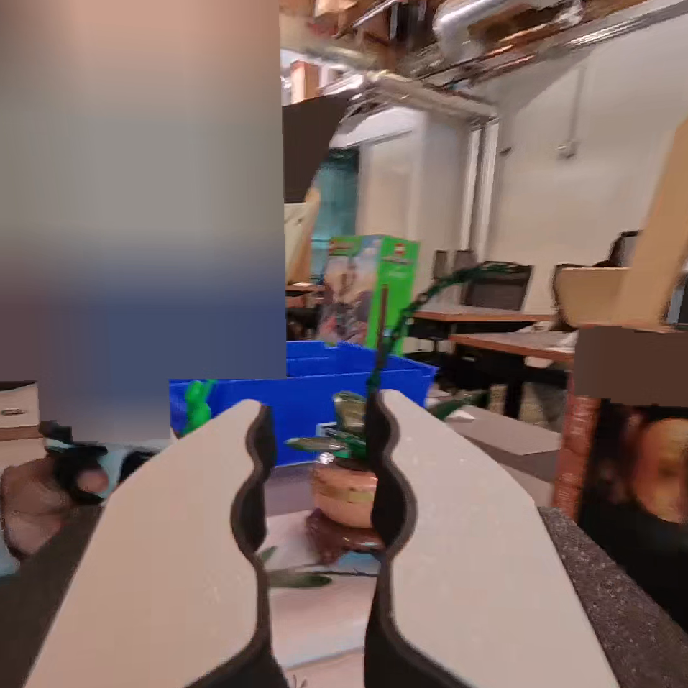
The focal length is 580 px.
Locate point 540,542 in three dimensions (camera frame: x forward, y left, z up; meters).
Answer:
(0.083, -0.029, -0.031)

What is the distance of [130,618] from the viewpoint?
68 millimetres

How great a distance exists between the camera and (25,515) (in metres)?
0.355

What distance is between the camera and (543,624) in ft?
0.227

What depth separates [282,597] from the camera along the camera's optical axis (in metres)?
0.361

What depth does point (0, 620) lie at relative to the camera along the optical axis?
0.221 feet

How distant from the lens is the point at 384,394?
0.125 m

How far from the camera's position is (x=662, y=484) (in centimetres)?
34.6

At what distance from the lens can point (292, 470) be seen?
617mm

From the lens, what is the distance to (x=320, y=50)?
213.34 inches

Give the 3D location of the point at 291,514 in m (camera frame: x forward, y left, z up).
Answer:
(0.496, 0.047, -0.158)
